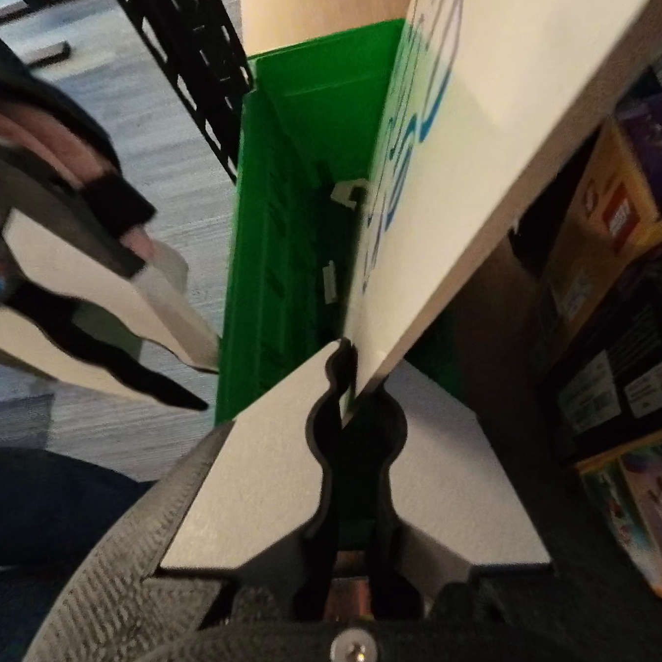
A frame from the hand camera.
The distance between the lens and the surface at [109, 539] is 68 millimeters.
The distance from the camera to the surface at [419, 582] is 66 millimeters.
The direct distance between the surface at [374, 29] and the surface at [419, 582] works out to 298 millimeters.
Straight-line distance, the surface at [226, 116] to the surface at [318, 491]: 300 millimeters.
Of the surface at [374, 29] and the surface at [226, 116], the camera is closer to the surface at [374, 29].
The image puts the surface at [429, 269] at a depth of 71 millimeters.
The nearer to the camera, of the surface at [318, 491] and the surface at [339, 85], is the surface at [318, 491].
